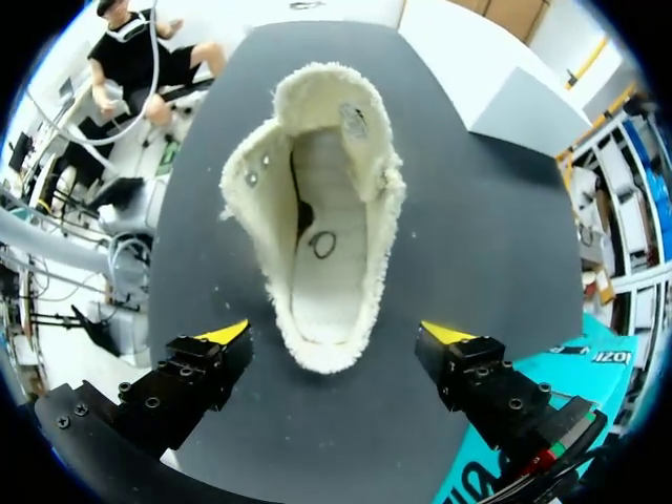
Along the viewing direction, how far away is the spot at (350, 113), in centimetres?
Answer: 11.4 centimetres
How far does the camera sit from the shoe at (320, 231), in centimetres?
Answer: 19.1 centimetres
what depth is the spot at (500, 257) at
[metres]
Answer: 0.208 metres
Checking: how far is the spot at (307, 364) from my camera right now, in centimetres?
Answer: 13.2 centimetres
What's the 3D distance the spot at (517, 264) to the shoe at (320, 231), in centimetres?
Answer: 24.1 centimetres
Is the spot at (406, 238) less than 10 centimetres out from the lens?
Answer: No
